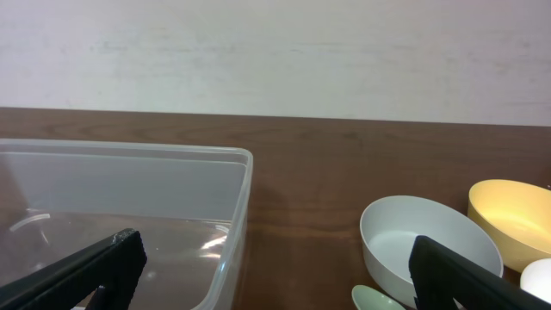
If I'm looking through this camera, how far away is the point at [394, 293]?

About 9.7 in.

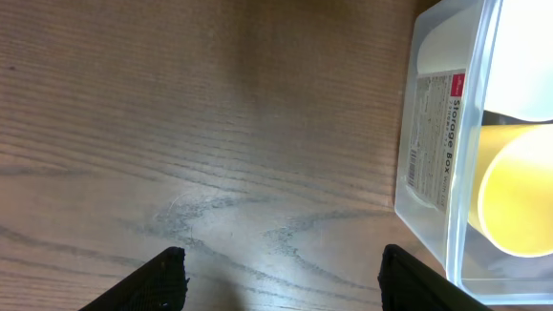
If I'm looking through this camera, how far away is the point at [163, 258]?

About 3.4 in.

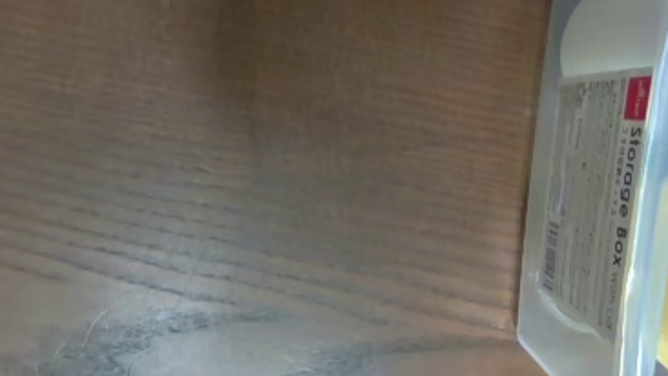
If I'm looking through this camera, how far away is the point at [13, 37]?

About 8.7 in.

